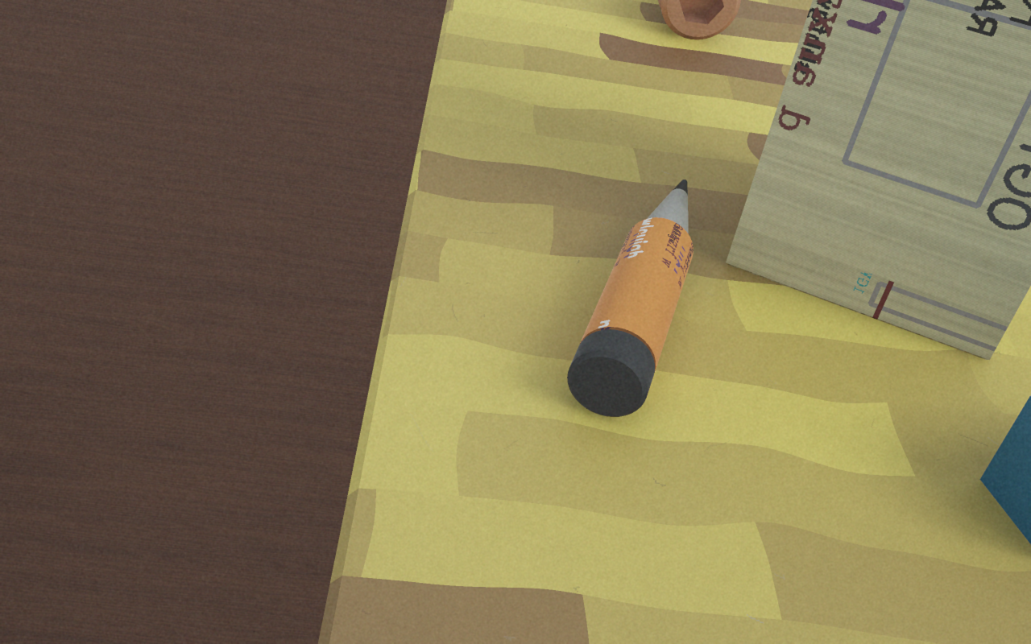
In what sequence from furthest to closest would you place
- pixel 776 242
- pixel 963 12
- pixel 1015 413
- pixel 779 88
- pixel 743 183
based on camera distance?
1. pixel 779 88
2. pixel 743 183
3. pixel 776 242
4. pixel 1015 413
5. pixel 963 12

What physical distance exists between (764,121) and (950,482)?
0.563ft

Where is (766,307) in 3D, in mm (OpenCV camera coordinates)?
(65, -4, 270)

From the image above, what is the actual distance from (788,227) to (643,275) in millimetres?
52

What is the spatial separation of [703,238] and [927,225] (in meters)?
0.061

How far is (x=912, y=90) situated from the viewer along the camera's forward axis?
0.240 m

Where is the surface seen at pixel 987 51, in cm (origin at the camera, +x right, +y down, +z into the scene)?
(10.4, -6.0, 22.9)

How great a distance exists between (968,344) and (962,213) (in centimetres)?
3.7

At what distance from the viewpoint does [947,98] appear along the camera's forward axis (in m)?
0.237

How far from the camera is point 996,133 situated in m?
0.237

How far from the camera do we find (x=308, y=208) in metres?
1.907

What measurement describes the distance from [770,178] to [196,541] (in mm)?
1152

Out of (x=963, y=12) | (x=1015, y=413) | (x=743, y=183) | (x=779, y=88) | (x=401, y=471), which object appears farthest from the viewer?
(x=779, y=88)

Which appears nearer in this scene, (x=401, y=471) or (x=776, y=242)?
(x=401, y=471)

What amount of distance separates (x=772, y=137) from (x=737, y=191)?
0.059 meters

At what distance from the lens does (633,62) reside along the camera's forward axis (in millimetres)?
387

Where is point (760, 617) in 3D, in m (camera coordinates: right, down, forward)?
(0.045, 0.054, 0.189)

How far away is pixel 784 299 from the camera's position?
0.275 metres

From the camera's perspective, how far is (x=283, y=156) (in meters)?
2.042

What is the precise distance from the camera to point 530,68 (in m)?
0.368

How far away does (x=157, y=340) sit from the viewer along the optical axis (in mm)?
1558

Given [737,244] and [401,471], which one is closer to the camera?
[401,471]

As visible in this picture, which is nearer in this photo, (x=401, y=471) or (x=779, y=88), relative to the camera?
(x=401, y=471)
